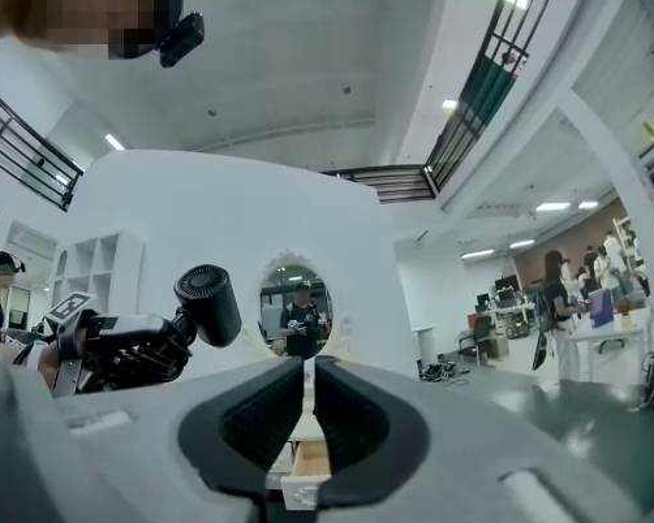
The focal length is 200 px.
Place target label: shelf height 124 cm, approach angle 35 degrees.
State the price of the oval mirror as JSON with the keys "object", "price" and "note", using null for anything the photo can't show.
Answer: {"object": "oval mirror", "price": null, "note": "The price can't be told from the photo."}
What's the distance to pixel (378, 103) from the camera position, in m?
Answer: 4.03 m.
Between the hair dryer at (207, 302) and pixel (448, 221), what's closest to the camera?
Answer: The hair dryer at (207, 302).
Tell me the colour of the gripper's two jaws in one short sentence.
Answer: The gripper's two jaws are black.
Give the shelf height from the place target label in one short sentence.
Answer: The shelf height on the label is 124 cm.
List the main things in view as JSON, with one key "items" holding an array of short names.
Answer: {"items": ["gripper jaws", "oval mirror", "open drawer", "black cylindrical device", "white shelf unit", "metal railings", "ceiling lights", "people", "office chair", "white table"]}
Report the depth value at pixel (447, 255). (in m)
Answer: 4.42 m.
ok so pixel (487, 293) and pixel (285, 298), which one is further away from the camera in this shot
Answer: Pixel (487, 293).
